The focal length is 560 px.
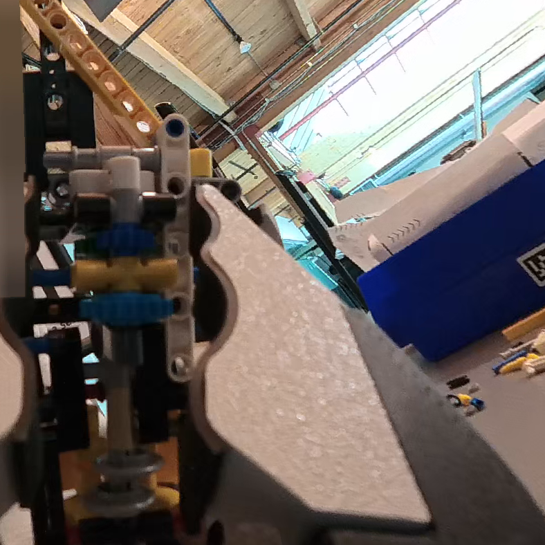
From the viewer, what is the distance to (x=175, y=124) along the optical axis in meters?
0.151

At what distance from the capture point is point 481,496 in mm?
75

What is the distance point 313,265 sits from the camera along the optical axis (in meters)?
4.317

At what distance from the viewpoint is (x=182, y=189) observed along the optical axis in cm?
14.8

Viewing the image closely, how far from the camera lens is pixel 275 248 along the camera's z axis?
0.110 m

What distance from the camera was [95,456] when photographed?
0.145 meters

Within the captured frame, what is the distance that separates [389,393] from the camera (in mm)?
86

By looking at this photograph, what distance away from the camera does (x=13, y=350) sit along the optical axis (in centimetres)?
7.6

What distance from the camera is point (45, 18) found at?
143 mm
